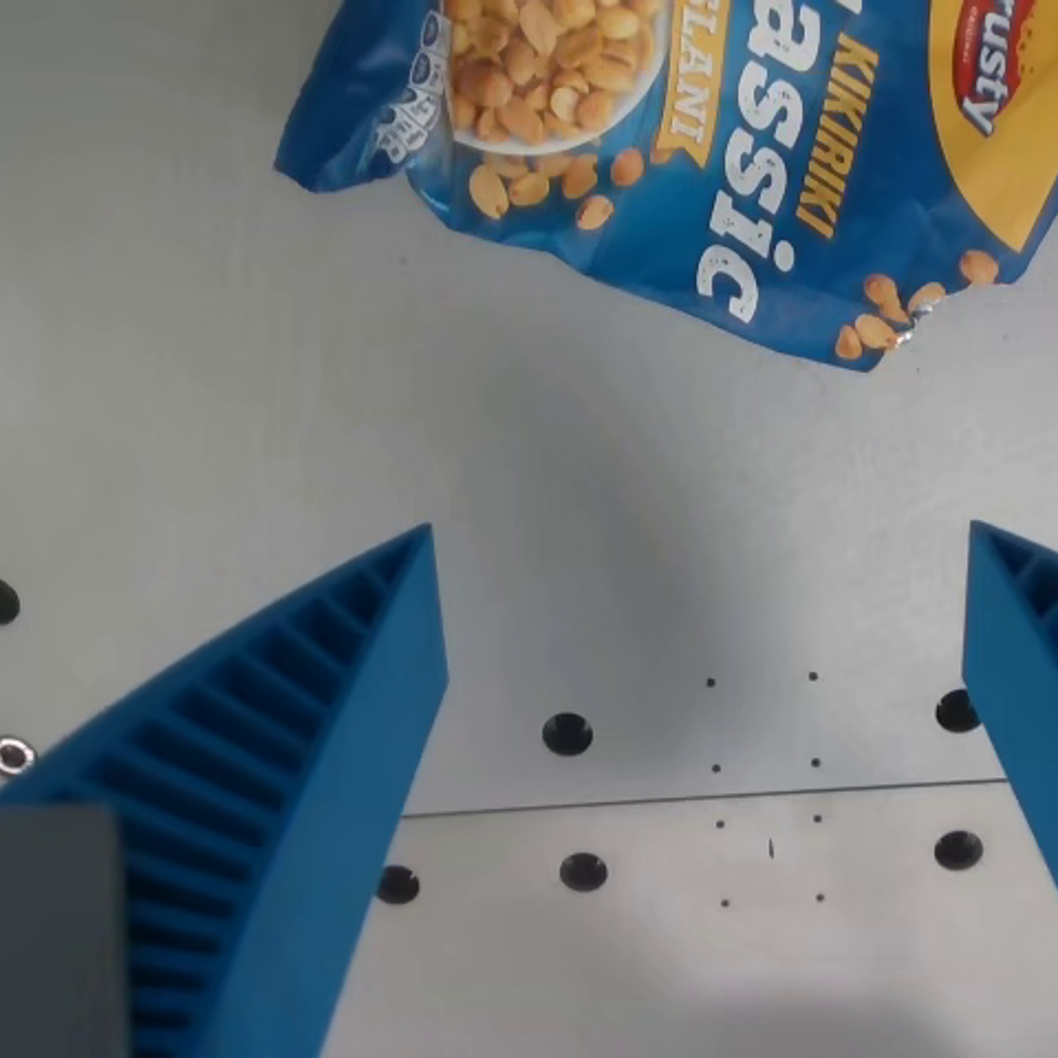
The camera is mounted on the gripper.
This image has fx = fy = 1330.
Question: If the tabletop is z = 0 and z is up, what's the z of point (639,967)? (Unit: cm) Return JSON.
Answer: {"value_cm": 0.0}

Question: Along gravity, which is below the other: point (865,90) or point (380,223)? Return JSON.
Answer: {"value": "point (380,223)"}

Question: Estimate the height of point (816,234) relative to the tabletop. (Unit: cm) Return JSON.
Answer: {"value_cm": 2.4}

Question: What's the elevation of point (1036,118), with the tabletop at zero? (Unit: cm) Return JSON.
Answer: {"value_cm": 3.5}

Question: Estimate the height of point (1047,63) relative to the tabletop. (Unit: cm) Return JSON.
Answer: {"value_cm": 3.3}

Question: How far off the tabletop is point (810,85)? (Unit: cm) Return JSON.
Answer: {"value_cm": 1.7}

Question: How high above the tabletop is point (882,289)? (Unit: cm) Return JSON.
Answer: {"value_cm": 3.1}

